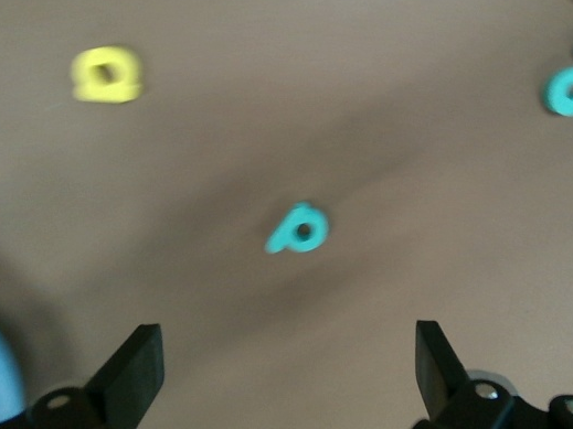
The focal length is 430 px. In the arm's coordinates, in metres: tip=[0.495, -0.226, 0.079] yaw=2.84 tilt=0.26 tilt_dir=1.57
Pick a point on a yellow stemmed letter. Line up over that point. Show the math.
Yellow stemmed letter: at (107, 74)
Going straight down, the gripper lands at: (287, 234)
Error right in the image ≈ -0.084 m
Error up in the image ≈ 0.089 m
Image right, in the arm's axes = (cos(yaw), sin(yaw)) = (cos(2.84), sin(2.84)) = (-0.955, 0.297)
Image up, in the arm's axes = (-sin(yaw), cos(yaw)) = (-0.297, -0.955)
Move = error right × image right + error up × image up = -0.084 × (-0.955, 0.297) + 0.089 × (-0.297, -0.955) = (0.054, -0.110) m
Goal = tip + move = (0.495, -0.226) + (0.054, -0.110) = (0.549, -0.336) m
Distance to move = √(0.054² + (-0.110)²) = 0.123 m
Lined up already (within 0.02 m)? 0.123 ≥ 0.02, so no
